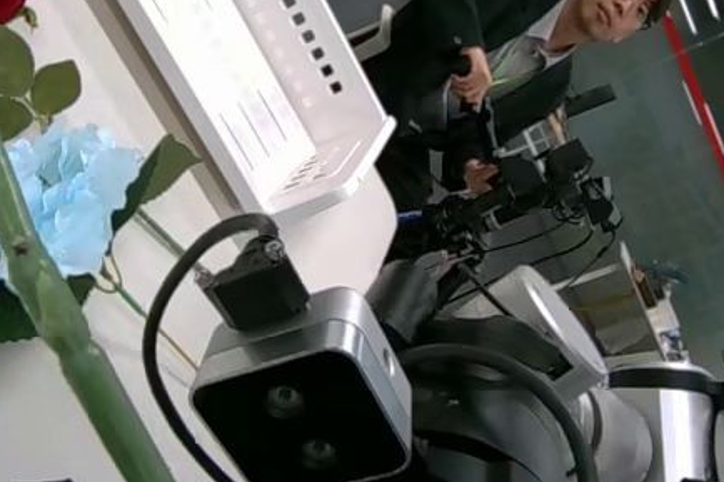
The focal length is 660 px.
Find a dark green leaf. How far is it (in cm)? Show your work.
Pixel: (60, 85)
Endpoints: (30, 97), (79, 80)
Apparent size = √((79 − 30)² + (97 − 80)²) = 52 px
Physical size ≈ 3.6 cm
Depth = focal length × physical size / apparent size = 660 × 3.6 / 52 = 45.7 cm
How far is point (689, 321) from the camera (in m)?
5.022
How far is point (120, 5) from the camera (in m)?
0.606
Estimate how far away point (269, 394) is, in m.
0.143
